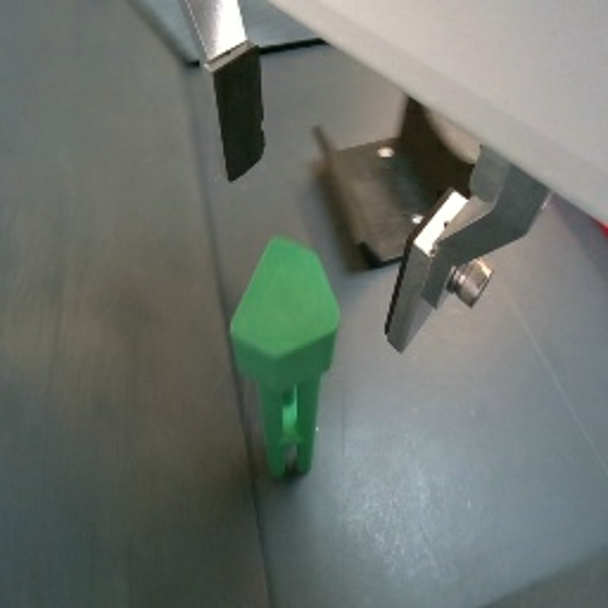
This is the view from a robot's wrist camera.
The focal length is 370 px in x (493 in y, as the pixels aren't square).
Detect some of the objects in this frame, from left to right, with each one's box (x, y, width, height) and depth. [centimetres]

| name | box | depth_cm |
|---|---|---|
| green plastic peg | [230, 238, 110, 239] | 13.9 |
| black metal bracket | [316, 100, 157, 166] | 37.4 |

